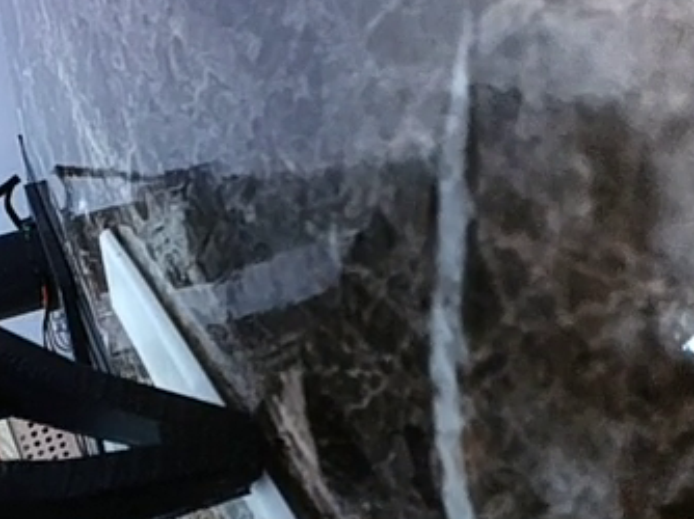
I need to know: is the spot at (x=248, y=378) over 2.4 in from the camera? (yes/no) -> yes
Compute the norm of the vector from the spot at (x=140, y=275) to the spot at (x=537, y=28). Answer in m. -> 0.156 m
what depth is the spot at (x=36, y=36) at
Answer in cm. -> 29.4 cm
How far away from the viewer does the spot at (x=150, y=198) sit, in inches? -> 5.9 in
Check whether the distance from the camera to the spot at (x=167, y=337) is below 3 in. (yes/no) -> no
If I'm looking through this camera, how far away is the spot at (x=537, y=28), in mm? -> 41 mm
